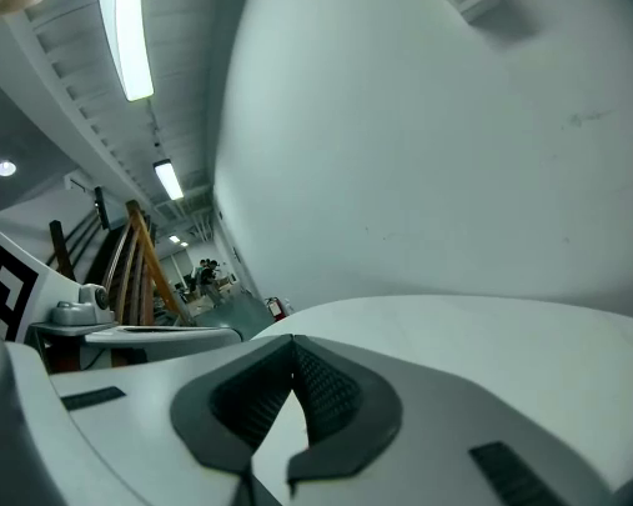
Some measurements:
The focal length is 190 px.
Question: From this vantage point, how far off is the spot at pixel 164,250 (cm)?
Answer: roughly 353 centimeters

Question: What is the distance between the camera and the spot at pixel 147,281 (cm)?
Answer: roughly 190 centimeters

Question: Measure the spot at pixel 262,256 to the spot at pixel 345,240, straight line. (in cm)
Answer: roughly 129 centimeters

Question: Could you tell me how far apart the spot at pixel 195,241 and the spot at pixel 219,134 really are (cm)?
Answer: roughly 319 centimeters

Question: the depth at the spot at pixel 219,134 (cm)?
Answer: roughly 147 centimeters

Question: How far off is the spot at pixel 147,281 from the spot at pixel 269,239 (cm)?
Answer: roughly 191 centimeters

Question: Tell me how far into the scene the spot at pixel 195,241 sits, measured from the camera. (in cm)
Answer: roughly 388 centimeters

